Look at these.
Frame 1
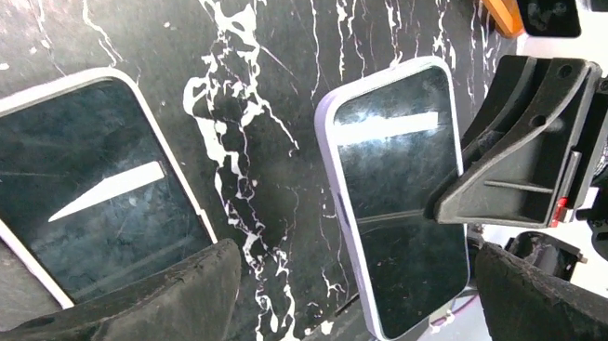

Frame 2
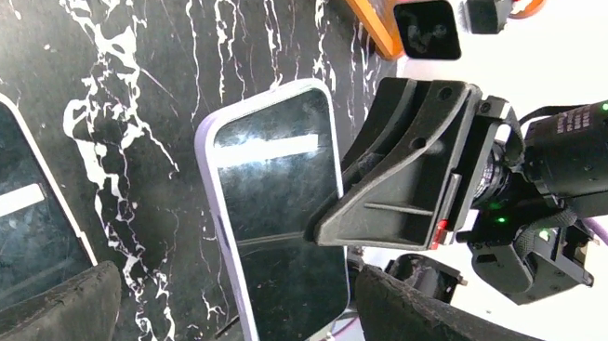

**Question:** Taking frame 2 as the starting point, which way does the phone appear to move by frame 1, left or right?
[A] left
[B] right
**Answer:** B

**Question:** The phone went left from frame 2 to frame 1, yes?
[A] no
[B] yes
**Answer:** A

